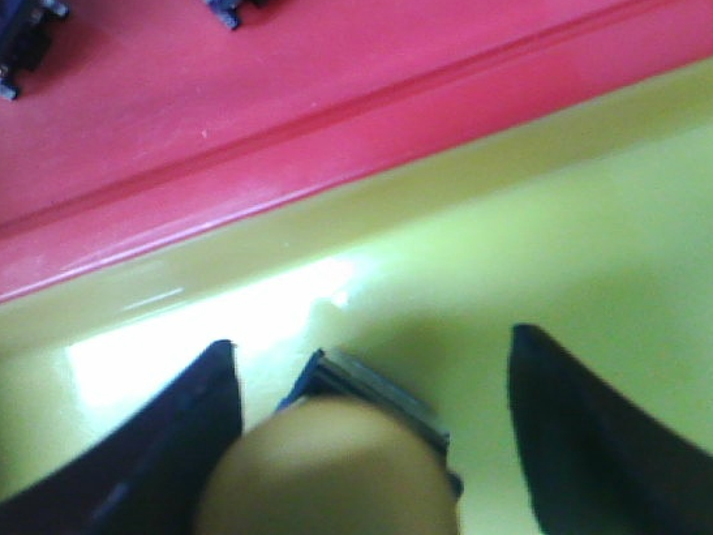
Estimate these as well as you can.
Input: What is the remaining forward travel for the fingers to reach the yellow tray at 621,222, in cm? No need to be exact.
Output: 6 cm
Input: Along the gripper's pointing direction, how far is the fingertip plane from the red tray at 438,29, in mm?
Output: 83 mm
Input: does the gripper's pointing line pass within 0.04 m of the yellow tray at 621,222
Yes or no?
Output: no
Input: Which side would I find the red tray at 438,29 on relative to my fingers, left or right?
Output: right
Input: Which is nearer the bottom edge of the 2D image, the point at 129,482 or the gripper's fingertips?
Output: the point at 129,482
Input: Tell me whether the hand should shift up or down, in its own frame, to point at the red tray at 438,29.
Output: up
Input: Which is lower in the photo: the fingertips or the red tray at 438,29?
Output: the fingertips
